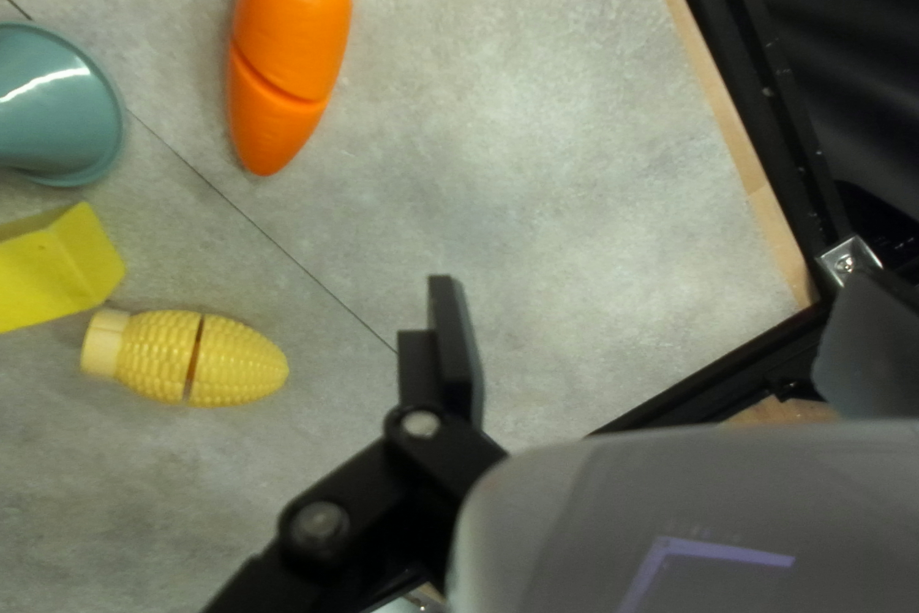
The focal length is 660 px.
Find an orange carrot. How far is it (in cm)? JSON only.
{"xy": [295, 31], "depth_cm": 18.7}
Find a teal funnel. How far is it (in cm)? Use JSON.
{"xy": [50, 105], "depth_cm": 20.0}
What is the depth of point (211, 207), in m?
0.249
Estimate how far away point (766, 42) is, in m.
0.240
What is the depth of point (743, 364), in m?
0.320
